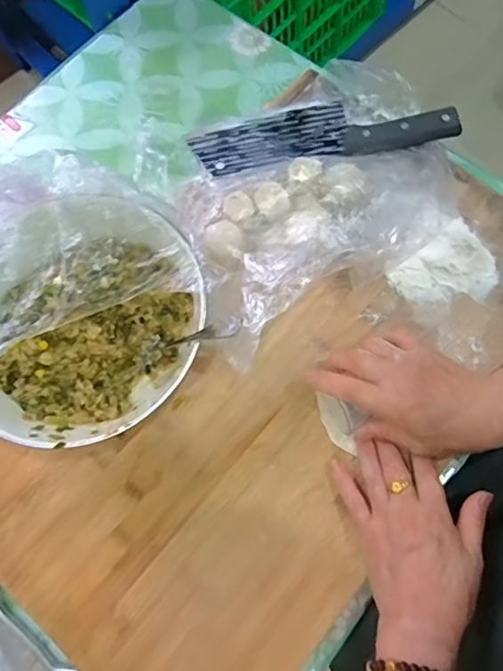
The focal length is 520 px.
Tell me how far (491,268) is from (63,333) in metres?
0.387

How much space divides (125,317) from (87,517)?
16.8 centimetres

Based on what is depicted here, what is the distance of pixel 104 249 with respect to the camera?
426 millimetres

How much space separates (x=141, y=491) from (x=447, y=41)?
1197mm

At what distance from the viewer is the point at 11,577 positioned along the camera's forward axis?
44.5cm

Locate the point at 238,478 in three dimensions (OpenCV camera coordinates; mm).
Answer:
(-10, 121, 450)

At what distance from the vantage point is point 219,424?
463 mm

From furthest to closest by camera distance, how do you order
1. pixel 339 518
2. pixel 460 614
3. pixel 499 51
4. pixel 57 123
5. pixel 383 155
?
pixel 499 51 → pixel 57 123 → pixel 383 155 → pixel 339 518 → pixel 460 614

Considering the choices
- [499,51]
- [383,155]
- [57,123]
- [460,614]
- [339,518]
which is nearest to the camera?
[460,614]

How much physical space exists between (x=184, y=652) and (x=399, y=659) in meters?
0.168

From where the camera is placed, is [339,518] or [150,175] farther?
[150,175]

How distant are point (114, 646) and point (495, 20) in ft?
4.531

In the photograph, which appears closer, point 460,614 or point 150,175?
point 460,614

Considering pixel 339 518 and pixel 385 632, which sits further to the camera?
pixel 339 518

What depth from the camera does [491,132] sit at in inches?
44.75

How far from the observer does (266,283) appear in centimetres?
40.9

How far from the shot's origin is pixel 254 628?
422mm

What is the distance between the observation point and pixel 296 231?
1.408ft

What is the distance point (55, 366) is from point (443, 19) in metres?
1.202

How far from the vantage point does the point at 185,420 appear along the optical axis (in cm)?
46.5

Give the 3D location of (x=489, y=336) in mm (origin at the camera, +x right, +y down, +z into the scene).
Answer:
(217, 1, 460)

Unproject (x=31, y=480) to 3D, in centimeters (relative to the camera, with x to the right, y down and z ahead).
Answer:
(-18.3, 12.1, 45.6)

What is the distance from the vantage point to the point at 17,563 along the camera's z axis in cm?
44.7
